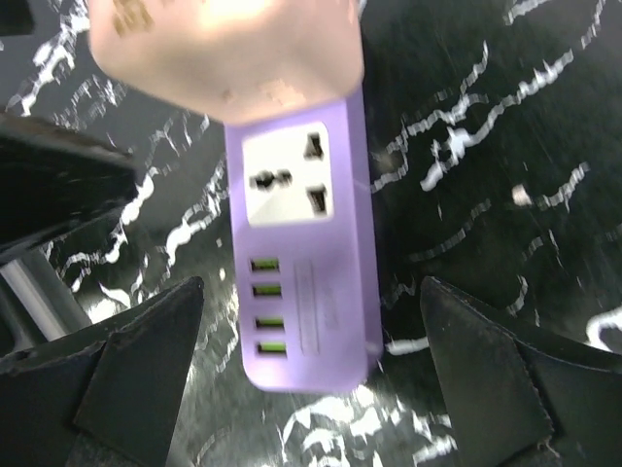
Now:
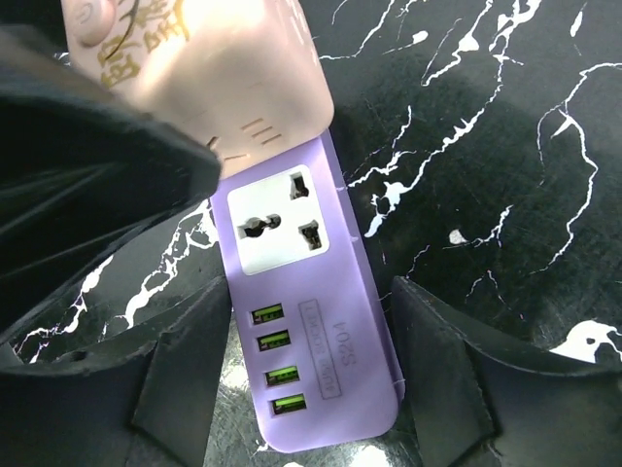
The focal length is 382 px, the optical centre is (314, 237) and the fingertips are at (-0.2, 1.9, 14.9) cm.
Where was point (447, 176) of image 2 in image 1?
[519, 128]
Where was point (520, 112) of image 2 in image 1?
[615, 62]
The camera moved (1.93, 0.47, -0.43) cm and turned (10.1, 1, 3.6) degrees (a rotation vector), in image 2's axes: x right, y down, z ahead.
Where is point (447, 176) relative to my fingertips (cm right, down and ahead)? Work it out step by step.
Match in image 1: (519, 128)
Lens distortion: small
Corrected for the turn = (519, 128) rotated by (-10.1, -1, -3.6) degrees = (498, 187)
Shift in x = 498 − 447 = 51 px
Pixels from centre = 498 − 314 = 184 px
Depth = (focal length × move right − pixels from centre × move ahead) / shift = (382 × 1.93 − 184 × (-0.43)) / 51 = (737.26 − (-79.12)) / 51 = 816.38 / 51 = 16.0 cm
Right of the camera = (x − centre x) × depth / focal length = (447 − 314) × 16.0 / 382 = 5.6 cm
Down from the camera = (y − centre y) × depth / focal length = (176 − 237) × 16.0 / 382 = -2.6 cm
Offset = (right, down, depth) − fingertips = (5.6, -2.6, 16.0) − (-0.2, 1.9, 14.9) = (5.8, -4.5, 1.1) cm
Between the fingers? no
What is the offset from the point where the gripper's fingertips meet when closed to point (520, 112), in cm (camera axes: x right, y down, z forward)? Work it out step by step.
Match in image 1: (615, 62)
Lens distortion: small
Corrected for the turn = (615, 62) rotated by (-10.1, -1, -3.6) degrees = (577, 123)
Shift in x = 577 − 520 = 57 px
Pixels from centre = 577 − 314 = 263 px
Depth = (focal length × move right − pixels from centre × move ahead) / shift = (382 × 1.93 − 263 × (-0.43)) / 57 = (737.26 − (-113.09)) / 57 = 850.35 / 57 = 14.9 cm
Right of the camera = (x − centre x) × depth / focal length = (520 − 314) × 14.9 / 382 = 8.0 cm
Down from the camera = (y − centre y) × depth / focal length = (112 − 237) × 14.9 / 382 = -4.9 cm
Offset = (right, down, depth) − fingertips = (8.0, -4.9, 14.9) − (-0.2, 1.9, 14.9) = (8.2, -6.8, 0.0) cm
Between the fingers? no
